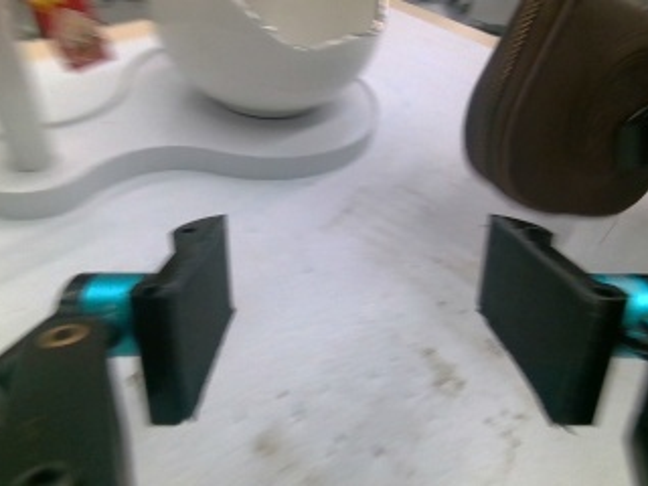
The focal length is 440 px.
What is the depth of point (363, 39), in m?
0.235
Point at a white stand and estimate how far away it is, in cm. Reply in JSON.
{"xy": [193, 142], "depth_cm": 24.1}
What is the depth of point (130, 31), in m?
0.367
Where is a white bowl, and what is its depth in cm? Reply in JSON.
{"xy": [268, 51], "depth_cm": 21.6}
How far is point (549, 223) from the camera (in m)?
0.269
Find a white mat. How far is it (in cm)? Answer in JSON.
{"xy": [345, 403], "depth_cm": 16.3}
